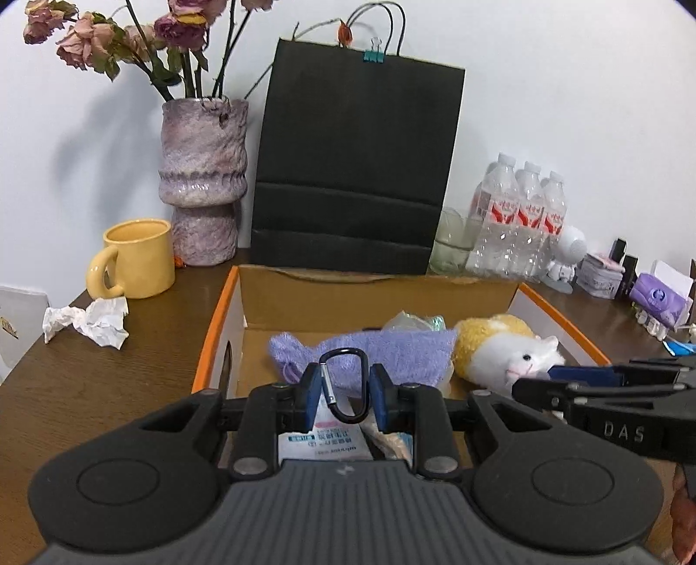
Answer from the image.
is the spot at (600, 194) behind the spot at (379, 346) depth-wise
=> yep
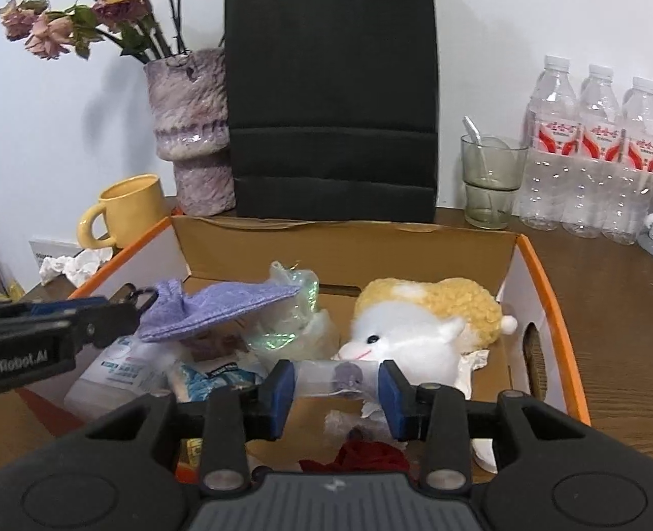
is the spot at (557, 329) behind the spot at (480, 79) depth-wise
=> nope
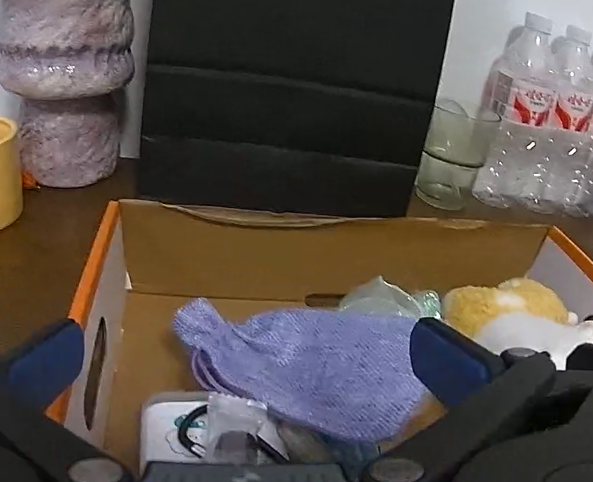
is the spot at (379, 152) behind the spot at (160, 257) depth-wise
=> yep
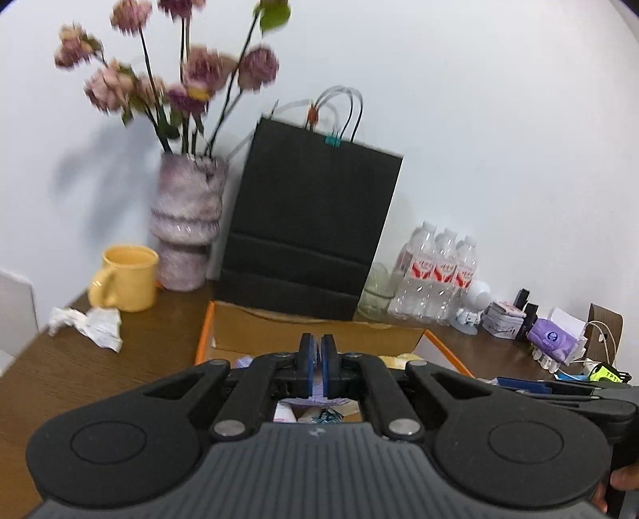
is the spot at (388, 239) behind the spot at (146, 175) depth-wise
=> yep
